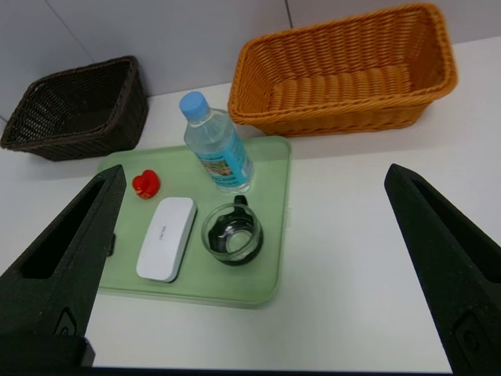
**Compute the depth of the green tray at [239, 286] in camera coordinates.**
Approximately 43.6 cm.

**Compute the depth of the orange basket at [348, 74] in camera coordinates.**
Approximately 55.9 cm.

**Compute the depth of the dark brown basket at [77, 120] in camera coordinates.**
Approximately 77.7 cm.

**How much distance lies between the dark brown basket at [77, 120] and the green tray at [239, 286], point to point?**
Somewhere around 57.1 cm.

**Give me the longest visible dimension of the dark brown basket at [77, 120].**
My estimate is 29.8 cm.

